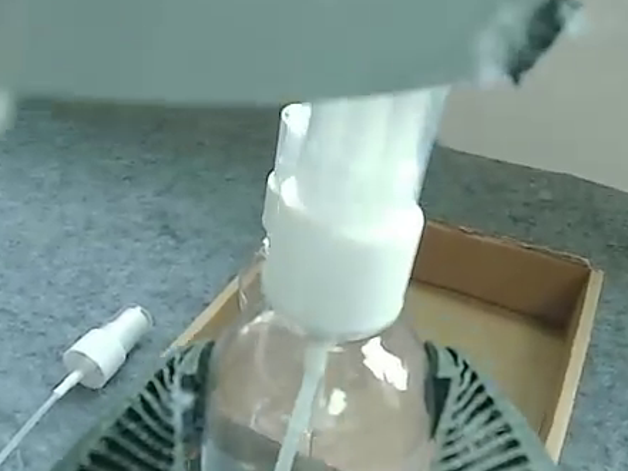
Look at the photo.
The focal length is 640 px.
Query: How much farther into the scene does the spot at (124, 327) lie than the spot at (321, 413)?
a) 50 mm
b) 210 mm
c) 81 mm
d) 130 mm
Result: b) 210 mm
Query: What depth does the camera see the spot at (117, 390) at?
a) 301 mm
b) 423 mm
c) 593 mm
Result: a) 301 mm
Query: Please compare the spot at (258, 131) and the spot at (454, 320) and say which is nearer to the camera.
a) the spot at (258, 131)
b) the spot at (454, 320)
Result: b) the spot at (454, 320)
